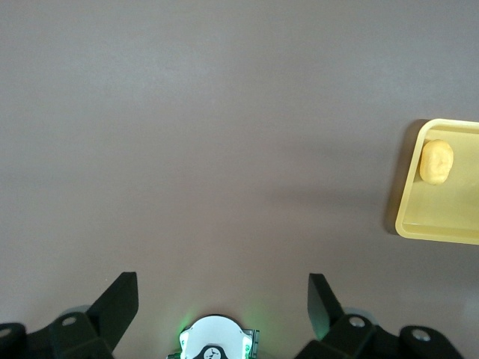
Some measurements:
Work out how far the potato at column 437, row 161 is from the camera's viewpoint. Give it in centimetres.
59.2 cm
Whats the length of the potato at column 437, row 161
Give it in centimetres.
9.2 cm
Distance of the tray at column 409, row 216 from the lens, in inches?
25.1 in
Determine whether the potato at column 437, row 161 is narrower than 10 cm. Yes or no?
Yes
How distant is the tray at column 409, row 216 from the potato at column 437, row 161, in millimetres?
132 mm
